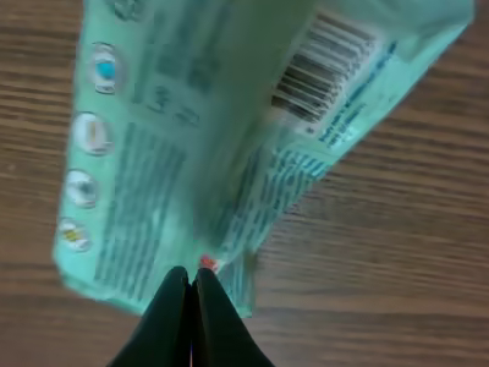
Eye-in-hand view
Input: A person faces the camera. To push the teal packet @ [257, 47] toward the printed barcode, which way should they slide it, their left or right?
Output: left
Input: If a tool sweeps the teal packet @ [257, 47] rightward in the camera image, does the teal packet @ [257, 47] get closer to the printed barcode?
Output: yes
